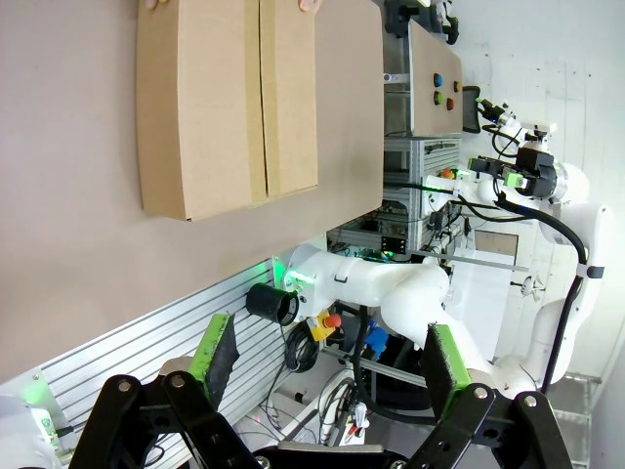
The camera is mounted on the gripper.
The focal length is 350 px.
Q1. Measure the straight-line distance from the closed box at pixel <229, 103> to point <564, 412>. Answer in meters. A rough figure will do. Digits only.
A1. 3.94

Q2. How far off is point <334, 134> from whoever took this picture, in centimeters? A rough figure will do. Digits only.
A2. 76

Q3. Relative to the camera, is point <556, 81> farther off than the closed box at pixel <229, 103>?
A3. Yes

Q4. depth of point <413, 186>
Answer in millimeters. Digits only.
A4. 1717

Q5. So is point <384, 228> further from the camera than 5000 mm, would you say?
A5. No

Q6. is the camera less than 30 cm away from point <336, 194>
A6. No

